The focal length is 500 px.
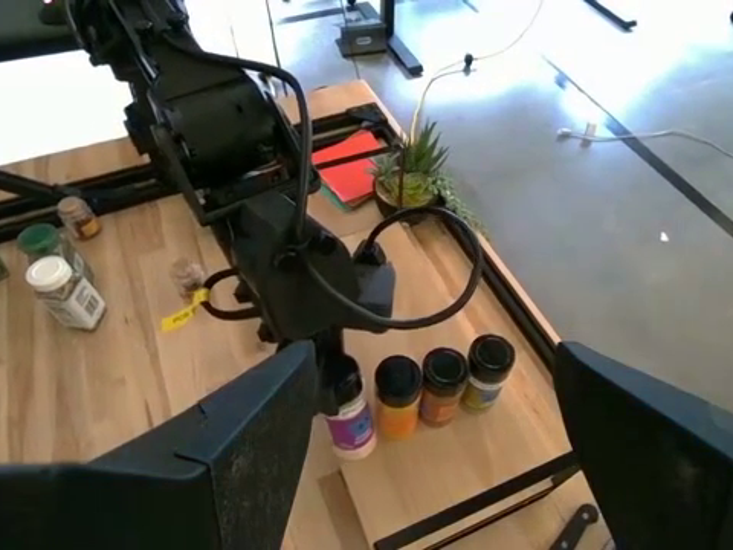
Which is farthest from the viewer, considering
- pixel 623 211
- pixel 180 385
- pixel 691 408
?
pixel 623 211

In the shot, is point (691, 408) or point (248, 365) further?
point (248, 365)

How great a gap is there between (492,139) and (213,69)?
6.745ft

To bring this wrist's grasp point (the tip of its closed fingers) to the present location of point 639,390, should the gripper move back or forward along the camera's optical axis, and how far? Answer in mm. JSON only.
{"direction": "back", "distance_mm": 31}

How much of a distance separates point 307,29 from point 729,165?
7.431ft

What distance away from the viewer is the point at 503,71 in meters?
2.547

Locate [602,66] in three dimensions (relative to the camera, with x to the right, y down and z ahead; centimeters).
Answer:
(125.8, -111.1, 256.0)

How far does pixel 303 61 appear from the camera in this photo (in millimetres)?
2634

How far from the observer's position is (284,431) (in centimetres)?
8.4

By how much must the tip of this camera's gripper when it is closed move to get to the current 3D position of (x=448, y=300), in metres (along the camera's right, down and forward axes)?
(0.099, 0.016, 0.578)

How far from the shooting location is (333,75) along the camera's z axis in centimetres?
255.1

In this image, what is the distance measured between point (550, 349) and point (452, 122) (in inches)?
72.77

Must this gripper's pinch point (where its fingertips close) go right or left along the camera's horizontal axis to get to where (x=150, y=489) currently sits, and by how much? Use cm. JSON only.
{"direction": "left", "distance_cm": 3.6}

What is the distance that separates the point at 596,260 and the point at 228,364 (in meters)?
1.520

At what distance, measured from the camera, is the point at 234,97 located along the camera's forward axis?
0.309m

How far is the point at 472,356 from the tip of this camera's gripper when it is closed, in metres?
0.383

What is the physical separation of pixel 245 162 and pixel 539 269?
1.586 m

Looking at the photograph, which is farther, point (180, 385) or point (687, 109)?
point (687, 109)

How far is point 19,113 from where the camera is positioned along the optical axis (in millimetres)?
2088

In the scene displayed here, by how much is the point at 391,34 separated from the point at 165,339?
2.529 m

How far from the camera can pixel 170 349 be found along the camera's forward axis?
25.81 inches

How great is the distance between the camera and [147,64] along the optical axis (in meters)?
0.325

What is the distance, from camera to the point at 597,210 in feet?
6.292

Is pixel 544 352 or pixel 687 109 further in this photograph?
pixel 687 109

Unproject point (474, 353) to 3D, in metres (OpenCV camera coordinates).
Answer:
(0.106, 0.077, 0.477)

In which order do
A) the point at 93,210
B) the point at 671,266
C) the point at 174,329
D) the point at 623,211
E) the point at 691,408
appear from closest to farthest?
the point at 691,408 < the point at 174,329 < the point at 93,210 < the point at 671,266 < the point at 623,211

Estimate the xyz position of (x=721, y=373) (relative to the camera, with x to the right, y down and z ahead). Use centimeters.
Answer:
(110.3, 30.6, 146.5)
